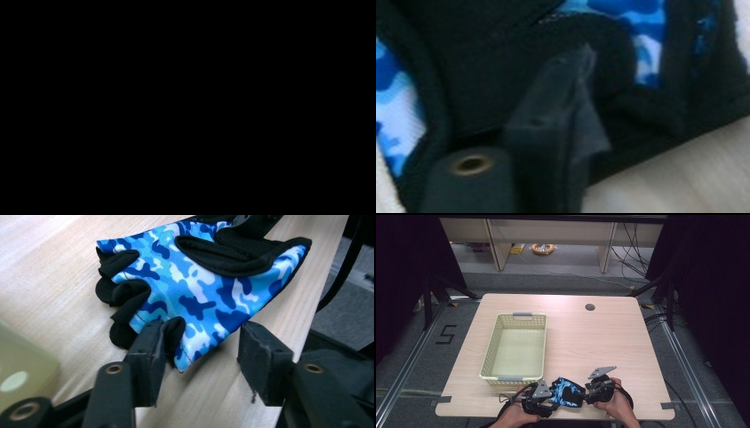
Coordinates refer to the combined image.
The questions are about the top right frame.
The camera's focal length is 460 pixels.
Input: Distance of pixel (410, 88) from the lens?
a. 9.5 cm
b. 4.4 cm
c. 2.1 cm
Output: a
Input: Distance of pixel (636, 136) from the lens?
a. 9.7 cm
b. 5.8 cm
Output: a
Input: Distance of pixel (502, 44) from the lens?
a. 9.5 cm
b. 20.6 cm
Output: a
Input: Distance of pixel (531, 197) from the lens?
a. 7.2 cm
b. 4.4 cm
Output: a
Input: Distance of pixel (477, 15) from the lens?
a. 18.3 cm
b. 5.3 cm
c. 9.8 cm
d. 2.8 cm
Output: c
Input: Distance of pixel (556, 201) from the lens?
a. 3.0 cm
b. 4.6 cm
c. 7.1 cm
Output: c
